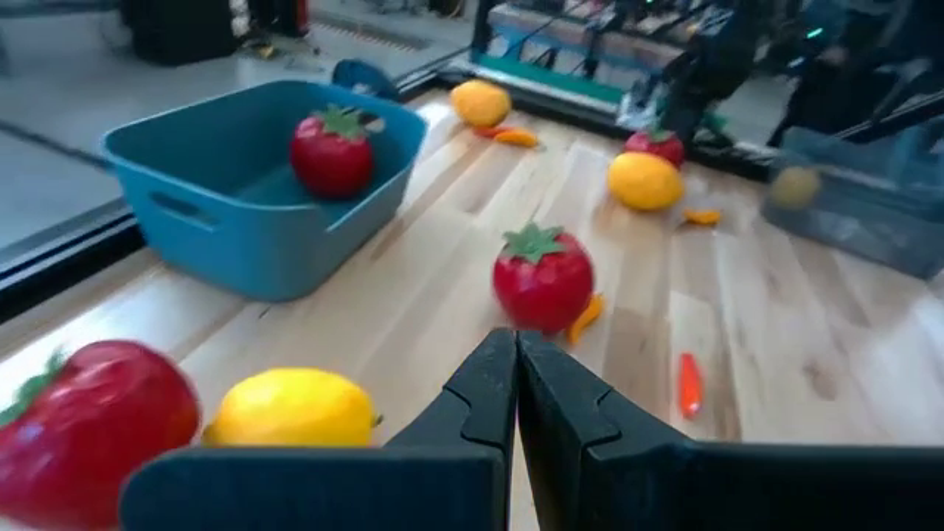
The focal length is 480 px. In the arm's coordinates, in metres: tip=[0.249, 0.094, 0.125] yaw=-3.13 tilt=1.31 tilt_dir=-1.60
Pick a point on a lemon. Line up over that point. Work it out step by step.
Lemon: pixel (289, 406)
Spot straight below the gripper: below the image
Error right in the image ≈ -0.074 m
Error up in the image ≈ 0.049 m
Image right, in the arm's axes = (cos(yaw), sin(yaw)) = (cos(-3.13), sin(-3.13)) = (-1.000, -0.012)
Image up, in the arm's axes = (-sin(yaw), cos(yaw)) = (0.012, -1.000)
Move = error right × image right + error up × image up = -0.074 × (-1.000, -0.012) + 0.049 × (0.012, -1.000) = (0.075, -0.048) m
Goal = tip + move = (0.249, 0.094) + (0.075, -0.048) = (0.324, 0.046) m
Length of the move = √(0.075² + (-0.048)²) = 0.089 m
Lined up before moving (within 0.02 m)? 0.089 ≥ 0.02, so no
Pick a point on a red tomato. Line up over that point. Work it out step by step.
Red tomato: pixel (329, 149)
Spot straight below the gripper: below the image
Error right in the image ≈ -0.116 m
Error up in the image ≈ 0.285 m
Image right, in the arm's axes = (cos(yaw), sin(yaw)) = (cos(-3.13), sin(-3.13)) = (-1.000, -0.012)
Image up, in the arm's axes = (-sin(yaw), cos(yaw)) = (0.012, -1.000)
Move = error right × image right + error up × image up = -0.116 × (-1.000, -0.012) + 0.285 × (0.012, -1.000) = (0.119, -0.284) m
Goal = tip + move = (0.249, 0.094) + (0.119, -0.284) = (0.368, -0.190) m
Length of the move = √(0.119² + (-0.284)²) = 0.308 m
Lined up before moving (within 0.02 m)? 0.308 ≥ 0.02, so no
